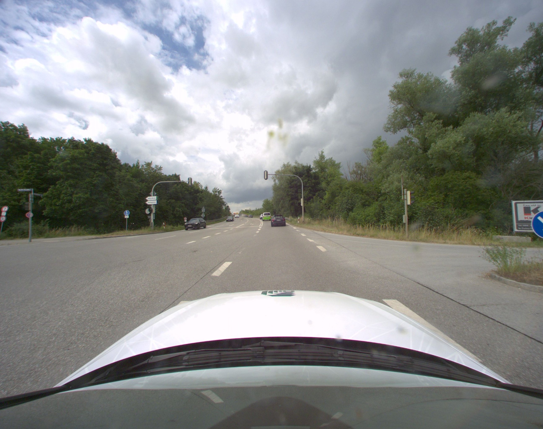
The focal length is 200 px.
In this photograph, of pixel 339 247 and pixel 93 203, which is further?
pixel 93 203

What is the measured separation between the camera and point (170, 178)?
52728 millimetres

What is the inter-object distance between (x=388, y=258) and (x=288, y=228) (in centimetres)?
1435

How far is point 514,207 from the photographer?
11743mm

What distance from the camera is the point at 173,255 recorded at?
8.05 metres

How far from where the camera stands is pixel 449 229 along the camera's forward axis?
1377cm

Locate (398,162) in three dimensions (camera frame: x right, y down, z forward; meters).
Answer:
(15.12, -6.17, 24.85)

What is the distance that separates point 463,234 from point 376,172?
60.9 feet

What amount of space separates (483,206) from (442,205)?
316cm

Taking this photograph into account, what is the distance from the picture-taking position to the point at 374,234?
13.7 meters

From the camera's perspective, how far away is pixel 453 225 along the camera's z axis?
45.1 ft

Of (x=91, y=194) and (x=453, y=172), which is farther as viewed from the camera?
(x=91, y=194)

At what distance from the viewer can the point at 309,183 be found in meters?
35.2

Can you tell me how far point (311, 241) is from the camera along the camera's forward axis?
1104 cm

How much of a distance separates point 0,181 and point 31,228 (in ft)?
52.5

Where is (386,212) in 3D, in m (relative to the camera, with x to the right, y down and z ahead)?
(7.85, -0.03, 14.35)

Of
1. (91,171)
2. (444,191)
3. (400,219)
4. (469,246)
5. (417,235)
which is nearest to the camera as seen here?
(469,246)

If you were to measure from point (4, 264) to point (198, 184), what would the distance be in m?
65.6

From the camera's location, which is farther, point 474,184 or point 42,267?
point 474,184

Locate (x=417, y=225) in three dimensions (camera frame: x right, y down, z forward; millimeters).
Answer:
(10772, 921, 15408)

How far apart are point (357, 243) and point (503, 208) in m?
12.8

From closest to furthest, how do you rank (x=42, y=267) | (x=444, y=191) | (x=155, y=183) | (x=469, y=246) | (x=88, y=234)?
1. (x=42, y=267)
2. (x=469, y=246)
3. (x=444, y=191)
4. (x=88, y=234)
5. (x=155, y=183)

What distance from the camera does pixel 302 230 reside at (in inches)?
706
